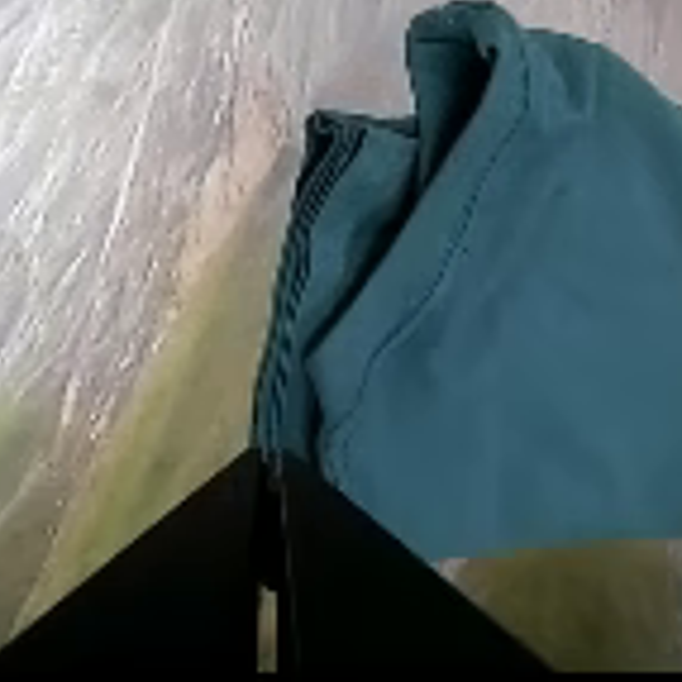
how far between the spot at (159, 112) and the spot at (11, 21)
A: 54 millimeters B: 77 millimeters
A
How far is the spot at (78, 155) from where the picture was taken?
A: 597 millimeters B: 110 millimeters C: 339 millimeters D: 193 millimeters
C
the spot at (174, 45) further than 200 millimeters from cam
A: No B: Yes
B
Which has the larger distance to the camera, the spot at (355, 97) or the spot at (11, 21)?
A: the spot at (355, 97) B: the spot at (11, 21)
A
